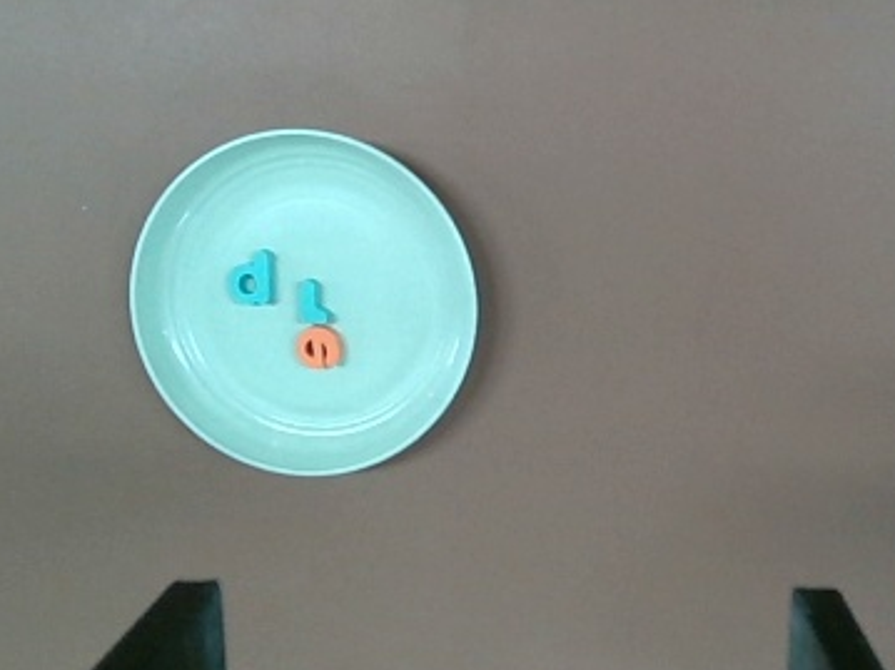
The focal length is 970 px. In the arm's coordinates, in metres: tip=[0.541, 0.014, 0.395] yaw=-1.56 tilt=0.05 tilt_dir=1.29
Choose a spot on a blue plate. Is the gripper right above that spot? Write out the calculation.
Blue plate: pixel (277, 210)
Where the gripper would land: (590, 291)
Gap right in the picture ≈ -0.180 m
Gap up in the picture ≈ 0.049 m
Picture right, in the arm's axes = (cos(yaw), sin(yaw)) = (cos(-1.56), sin(-1.56)) = (0.011, -1.000)
Picture up, in the arm's axes = (-sin(yaw), cos(yaw)) = (1.000, 0.011)
Move = gap right * picture right + gap up * picture up = -0.180 * (0.011, -1.000) + 0.049 * (1.000, 0.011) = (0.047, 0.181) m
New position = tip + move = (0.541, 0.014) + (0.047, 0.181) = (0.588, 0.195) m
Distance to move = sqrt(0.047^2 + 0.181^2) = 0.187 m
Lined up (within 0.02 m)? 0.187 >= 0.02, so no
